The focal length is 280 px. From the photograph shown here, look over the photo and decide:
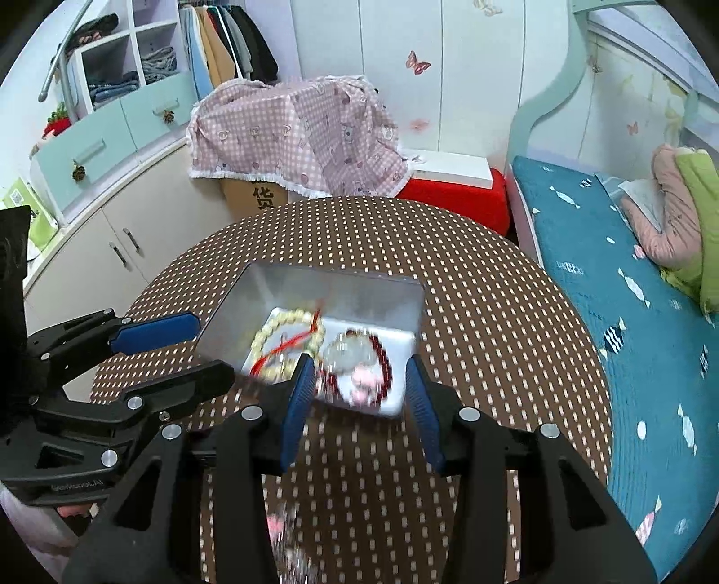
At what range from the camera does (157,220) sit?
77.0 cm

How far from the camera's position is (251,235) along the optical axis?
364 millimetres

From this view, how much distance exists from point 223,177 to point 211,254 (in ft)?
2.56

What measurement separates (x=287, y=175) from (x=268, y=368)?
0.77 m

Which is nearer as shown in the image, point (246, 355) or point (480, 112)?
point (246, 355)

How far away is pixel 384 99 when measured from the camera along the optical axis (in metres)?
1.18

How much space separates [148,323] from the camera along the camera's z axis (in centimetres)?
12.5

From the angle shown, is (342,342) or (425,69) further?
(425,69)

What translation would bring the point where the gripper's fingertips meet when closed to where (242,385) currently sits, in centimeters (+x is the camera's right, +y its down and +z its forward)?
(-8.6, 3.1, 5.3)

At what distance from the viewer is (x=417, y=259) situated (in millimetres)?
300

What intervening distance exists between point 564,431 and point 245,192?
1172 mm

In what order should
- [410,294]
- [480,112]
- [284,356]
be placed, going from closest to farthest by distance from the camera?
1. [410,294]
2. [284,356]
3. [480,112]

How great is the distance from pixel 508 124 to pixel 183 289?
149.0 centimetres

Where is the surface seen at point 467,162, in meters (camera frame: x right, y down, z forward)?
(0.537, -0.642, 1.196)

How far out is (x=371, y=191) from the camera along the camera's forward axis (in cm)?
121.4

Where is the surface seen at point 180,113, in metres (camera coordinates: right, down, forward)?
(-0.713, -0.711, 0.760)

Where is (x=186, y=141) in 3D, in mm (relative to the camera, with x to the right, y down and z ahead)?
(-663, -577, 795)

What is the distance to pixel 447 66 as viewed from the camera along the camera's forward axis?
94.6 centimetres

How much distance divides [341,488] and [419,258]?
24.0cm

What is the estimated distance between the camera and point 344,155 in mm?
1090

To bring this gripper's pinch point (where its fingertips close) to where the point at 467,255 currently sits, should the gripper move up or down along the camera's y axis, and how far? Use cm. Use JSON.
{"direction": "up", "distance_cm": 7.8}

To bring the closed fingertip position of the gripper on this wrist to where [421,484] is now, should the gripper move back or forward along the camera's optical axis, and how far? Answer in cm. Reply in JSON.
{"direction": "forward", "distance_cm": 2.4}

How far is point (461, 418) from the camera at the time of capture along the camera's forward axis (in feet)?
0.25

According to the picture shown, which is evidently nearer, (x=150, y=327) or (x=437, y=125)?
(x=150, y=327)

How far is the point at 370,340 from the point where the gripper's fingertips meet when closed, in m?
0.10

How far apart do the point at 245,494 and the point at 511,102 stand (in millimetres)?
1542

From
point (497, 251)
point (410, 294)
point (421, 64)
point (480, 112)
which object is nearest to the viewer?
point (410, 294)
